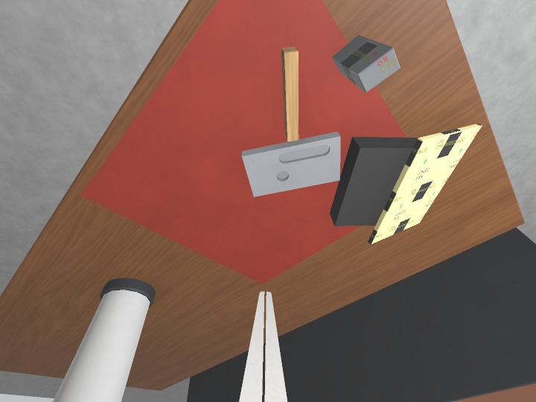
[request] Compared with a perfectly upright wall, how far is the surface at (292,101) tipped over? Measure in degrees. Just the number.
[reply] 90
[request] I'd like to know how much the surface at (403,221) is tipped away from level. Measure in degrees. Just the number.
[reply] 22
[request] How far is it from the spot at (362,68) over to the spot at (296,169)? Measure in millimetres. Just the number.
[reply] 134
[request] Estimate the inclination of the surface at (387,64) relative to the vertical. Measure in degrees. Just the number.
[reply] 90
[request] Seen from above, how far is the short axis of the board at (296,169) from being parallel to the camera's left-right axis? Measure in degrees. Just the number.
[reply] 84
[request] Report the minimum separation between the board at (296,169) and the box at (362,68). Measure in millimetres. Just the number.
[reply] 63
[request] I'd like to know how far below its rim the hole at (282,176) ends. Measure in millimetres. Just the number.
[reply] 5
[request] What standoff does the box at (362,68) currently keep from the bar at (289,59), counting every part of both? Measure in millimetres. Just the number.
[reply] 35
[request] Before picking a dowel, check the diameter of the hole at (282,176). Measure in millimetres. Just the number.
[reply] 15
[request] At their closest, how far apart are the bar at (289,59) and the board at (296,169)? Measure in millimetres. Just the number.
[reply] 11
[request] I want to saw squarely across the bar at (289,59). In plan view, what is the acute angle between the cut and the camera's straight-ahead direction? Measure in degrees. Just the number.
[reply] 85
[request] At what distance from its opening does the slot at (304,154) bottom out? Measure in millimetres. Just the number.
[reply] 4
